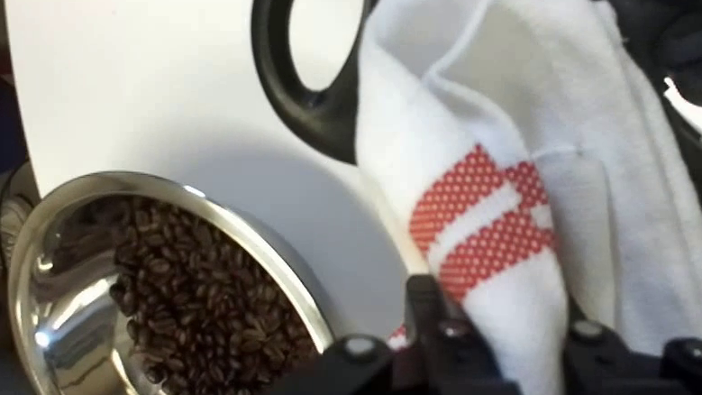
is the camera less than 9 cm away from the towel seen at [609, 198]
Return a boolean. false
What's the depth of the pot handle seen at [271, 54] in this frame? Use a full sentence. The scene depth at the pot handle seen at [271, 54] is 20.1 cm.
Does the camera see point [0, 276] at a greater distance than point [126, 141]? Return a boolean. true
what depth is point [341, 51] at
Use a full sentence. From the look of it, point [341, 51] is 31.5 cm from the camera.
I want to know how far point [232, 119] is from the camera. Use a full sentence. The photo places point [232, 119] at a depth of 35.3 cm.
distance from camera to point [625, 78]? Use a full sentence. The camera sees point [625, 78] at a depth of 15.1 cm.
